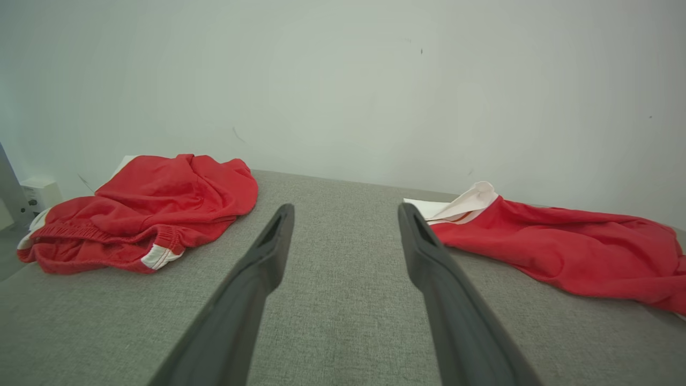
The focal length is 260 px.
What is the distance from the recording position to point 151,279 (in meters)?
0.236

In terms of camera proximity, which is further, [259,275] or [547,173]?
[547,173]

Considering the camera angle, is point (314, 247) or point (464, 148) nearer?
point (314, 247)

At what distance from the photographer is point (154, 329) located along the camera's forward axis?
0.646 ft

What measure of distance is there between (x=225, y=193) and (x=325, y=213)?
12.9 cm

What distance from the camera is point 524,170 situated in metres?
0.623

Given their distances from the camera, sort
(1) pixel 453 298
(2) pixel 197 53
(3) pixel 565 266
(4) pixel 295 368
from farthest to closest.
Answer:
(2) pixel 197 53 → (3) pixel 565 266 → (4) pixel 295 368 → (1) pixel 453 298

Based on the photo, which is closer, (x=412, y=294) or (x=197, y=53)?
(x=412, y=294)

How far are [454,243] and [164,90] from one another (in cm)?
68.7

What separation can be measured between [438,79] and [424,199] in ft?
0.969

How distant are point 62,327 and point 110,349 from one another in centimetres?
5.3

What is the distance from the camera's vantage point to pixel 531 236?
30.7 cm

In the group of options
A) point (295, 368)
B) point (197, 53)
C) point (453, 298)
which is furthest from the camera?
point (197, 53)

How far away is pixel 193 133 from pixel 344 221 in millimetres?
502

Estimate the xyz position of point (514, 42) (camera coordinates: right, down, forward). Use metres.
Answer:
(0.357, -0.336, 0.516)

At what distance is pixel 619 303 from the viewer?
25.5 cm

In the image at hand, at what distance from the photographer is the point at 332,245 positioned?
0.294 meters

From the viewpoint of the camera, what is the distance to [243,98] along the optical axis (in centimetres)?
58.9

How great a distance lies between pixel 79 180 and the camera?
68.4 cm

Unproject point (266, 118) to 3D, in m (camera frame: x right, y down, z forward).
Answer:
(-0.177, -0.202, 0.605)

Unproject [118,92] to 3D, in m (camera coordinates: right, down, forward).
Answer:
(-0.530, -0.265, 0.589)

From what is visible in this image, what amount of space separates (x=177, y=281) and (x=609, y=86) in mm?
863

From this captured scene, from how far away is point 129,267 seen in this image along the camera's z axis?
22.3 centimetres
